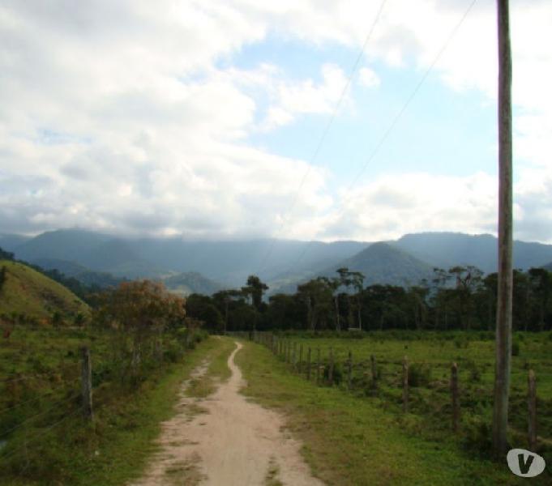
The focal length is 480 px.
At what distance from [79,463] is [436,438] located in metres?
7.69

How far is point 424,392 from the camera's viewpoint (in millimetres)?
18422

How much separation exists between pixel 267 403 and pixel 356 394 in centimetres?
406

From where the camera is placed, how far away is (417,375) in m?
20.9

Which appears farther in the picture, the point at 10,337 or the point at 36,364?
the point at 10,337

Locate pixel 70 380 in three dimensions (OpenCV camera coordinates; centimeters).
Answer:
(-987, 659, 2294)

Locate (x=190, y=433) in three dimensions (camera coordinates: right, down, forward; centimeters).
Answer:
(-203, 451, 1131)

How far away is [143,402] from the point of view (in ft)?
49.5

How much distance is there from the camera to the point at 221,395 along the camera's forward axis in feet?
56.2

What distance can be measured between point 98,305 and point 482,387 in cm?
1661

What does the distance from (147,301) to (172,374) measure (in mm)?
4604

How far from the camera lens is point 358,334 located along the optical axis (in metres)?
73.6

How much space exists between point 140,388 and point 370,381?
973 centimetres

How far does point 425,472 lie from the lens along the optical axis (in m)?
8.73

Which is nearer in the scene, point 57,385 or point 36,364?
point 57,385

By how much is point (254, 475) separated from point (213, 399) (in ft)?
27.0

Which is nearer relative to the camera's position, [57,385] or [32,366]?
[57,385]

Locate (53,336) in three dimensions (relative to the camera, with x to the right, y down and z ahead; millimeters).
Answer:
(-25055, 10523, 53781)

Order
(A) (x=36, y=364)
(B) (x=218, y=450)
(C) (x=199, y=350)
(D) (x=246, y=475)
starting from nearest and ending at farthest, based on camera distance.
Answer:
(D) (x=246, y=475)
(B) (x=218, y=450)
(A) (x=36, y=364)
(C) (x=199, y=350)

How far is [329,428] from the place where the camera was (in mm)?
11883

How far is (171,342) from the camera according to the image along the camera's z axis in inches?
1631

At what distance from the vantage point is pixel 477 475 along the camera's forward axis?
859cm

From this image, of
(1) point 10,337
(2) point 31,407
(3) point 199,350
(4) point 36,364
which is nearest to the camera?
(2) point 31,407
